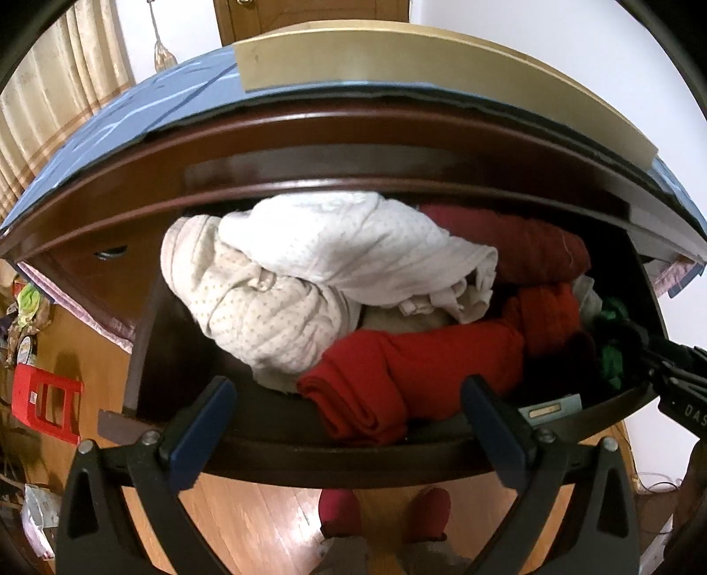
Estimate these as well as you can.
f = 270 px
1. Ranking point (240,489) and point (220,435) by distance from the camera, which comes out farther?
That would be point (240,489).
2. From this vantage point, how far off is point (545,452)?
I'd say 51 mm.
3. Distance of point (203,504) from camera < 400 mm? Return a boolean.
False
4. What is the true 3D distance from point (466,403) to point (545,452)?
Just about 50 mm.
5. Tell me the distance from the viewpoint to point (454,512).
Depth: 512 mm.
